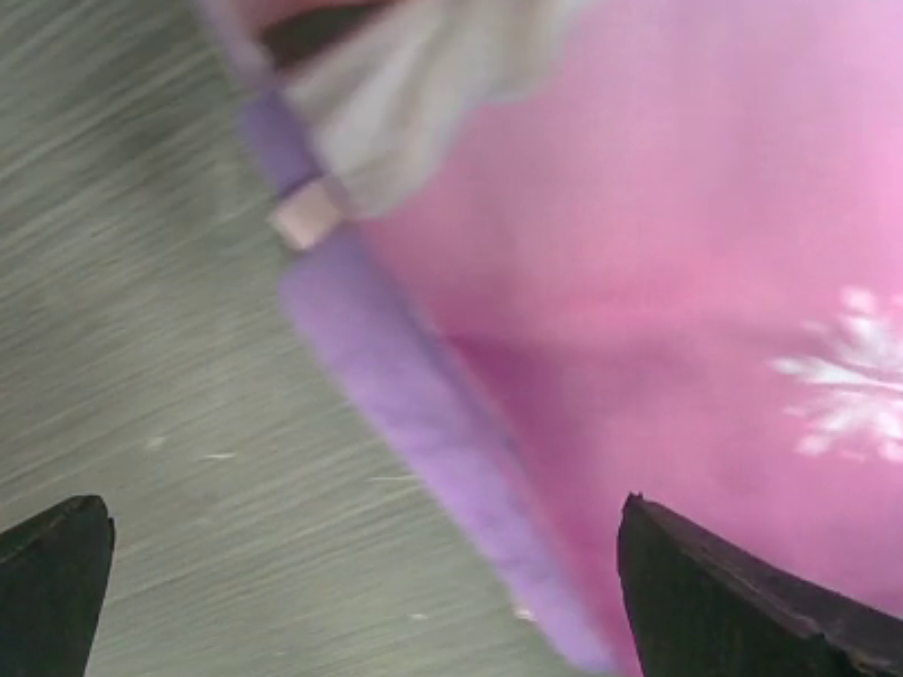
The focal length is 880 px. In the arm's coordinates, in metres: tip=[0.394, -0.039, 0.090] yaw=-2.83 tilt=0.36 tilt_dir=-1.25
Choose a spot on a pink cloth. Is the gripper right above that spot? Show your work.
Pink cloth: at (771, 290)
Spot straight below the gripper: (365, 362)
Offset right in the picture ≈ 0.081 m
Offset up in the picture ≈ 0.023 m
Picture right, in the arm's axes = (cos(yaw), sin(yaw)) = (cos(-2.83), sin(-2.83)) = (-0.952, -0.307)
Picture up, in the arm's axes = (-sin(yaw), cos(yaw)) = (0.307, -0.952)
Move = offset right × picture right + offset up × picture up = 0.081 × (-0.952, -0.307) + 0.023 × (0.307, -0.952) = (-0.070, -0.047) m
Goal = tip + move = (0.394, -0.039) + (-0.070, -0.047) = (0.324, -0.086) m
Length of the move = √((-0.070)² + (-0.047)²) = 0.084 m
Lined up (within 0.02 m)? 0.084 ≥ 0.02, so no
